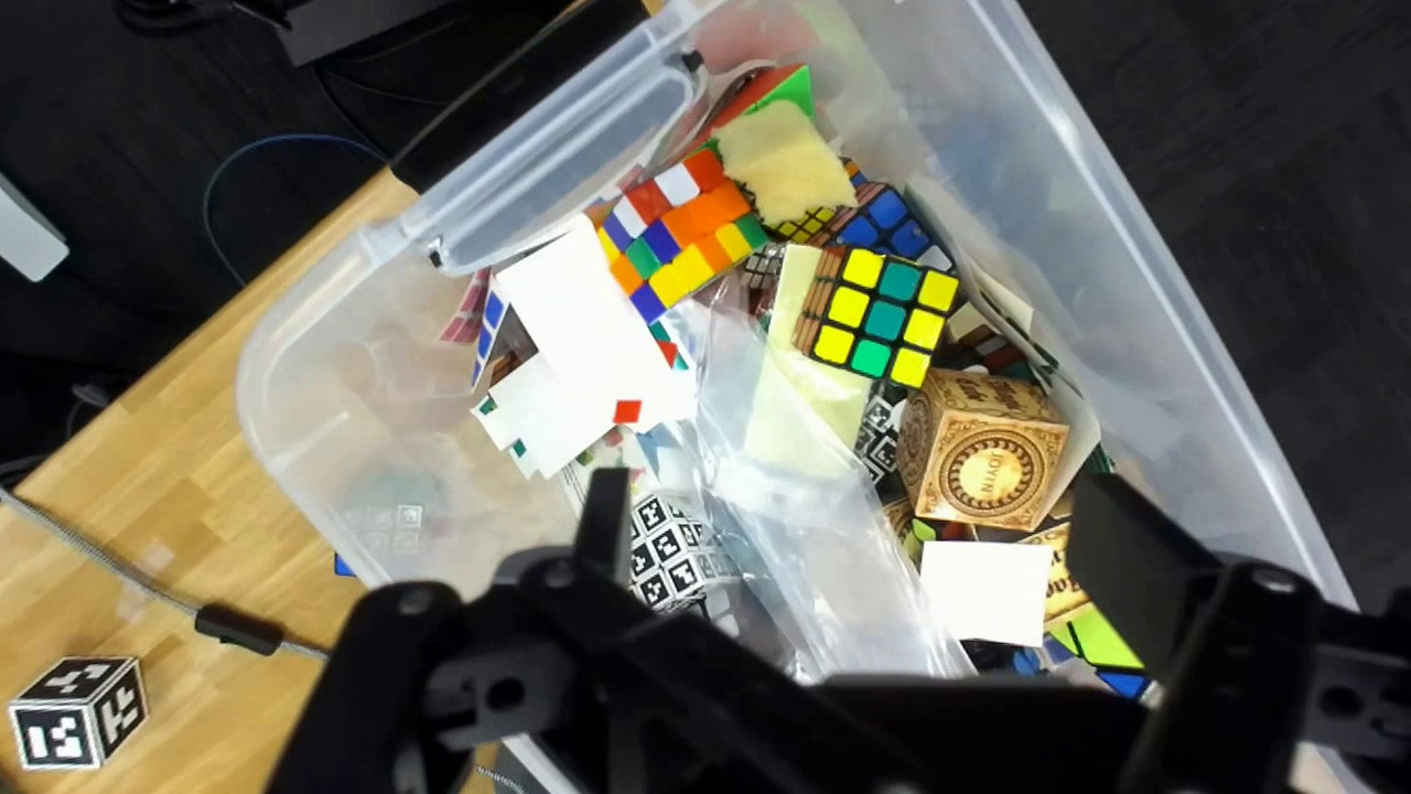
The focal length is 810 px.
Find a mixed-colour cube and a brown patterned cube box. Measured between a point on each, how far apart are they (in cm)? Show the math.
Mixed-colour cube: at (879, 301), depth: about 37.2 cm
Brown patterned cube box: at (982, 439), depth: about 37.7 cm
Offset across the image: about 8.1 cm
Depth offset = 37.7 - 37.2 = 0.5 cm
Total distance = sqrt(offset across the image^2 + depth offset^2) = sqrt(8.1^2 + 0.5^2) = 8.1 cm
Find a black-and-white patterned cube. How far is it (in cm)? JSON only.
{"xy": [81, 709], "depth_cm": 55.4}
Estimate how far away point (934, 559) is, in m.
0.405
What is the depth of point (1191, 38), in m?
1.199
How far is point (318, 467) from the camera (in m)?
0.292
